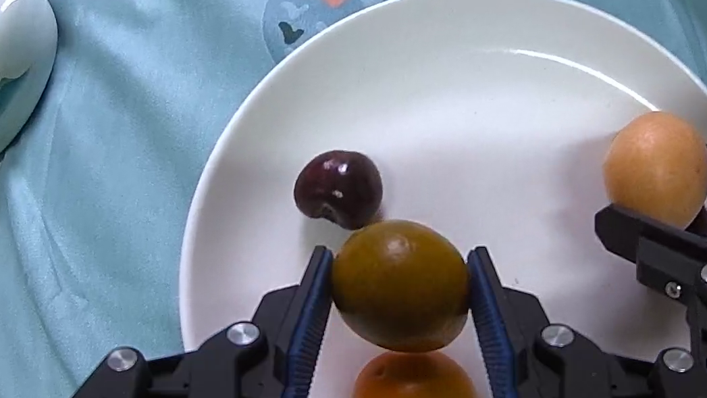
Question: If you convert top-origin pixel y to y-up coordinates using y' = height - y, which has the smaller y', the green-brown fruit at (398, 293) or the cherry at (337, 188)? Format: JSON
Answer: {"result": "the green-brown fruit"}

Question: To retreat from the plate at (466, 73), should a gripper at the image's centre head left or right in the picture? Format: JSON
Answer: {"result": "left"}

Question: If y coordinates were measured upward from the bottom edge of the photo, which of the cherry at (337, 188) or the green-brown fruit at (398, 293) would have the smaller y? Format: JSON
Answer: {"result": "the green-brown fruit"}

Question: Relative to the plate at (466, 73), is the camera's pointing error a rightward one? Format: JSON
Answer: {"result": "no"}

